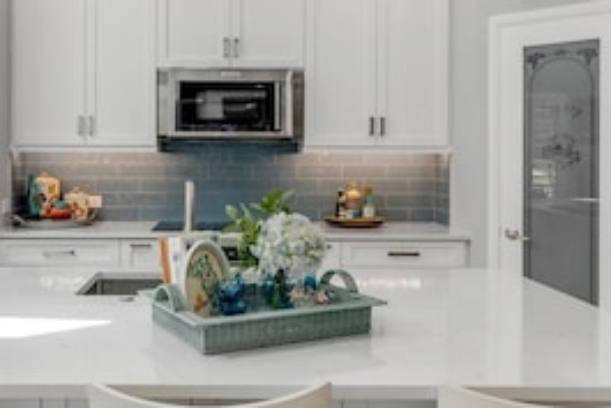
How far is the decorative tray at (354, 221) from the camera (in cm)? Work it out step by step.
Opposite edges: (325, 222), (384, 222)
Real span ≈ 35.8 cm
Span in the image = 384 - 325 = 59 px
Focal length ≈ 760 px
Depth = focal length * real span / span in the image = 760 * 35.8 / 59 = 461.2 cm
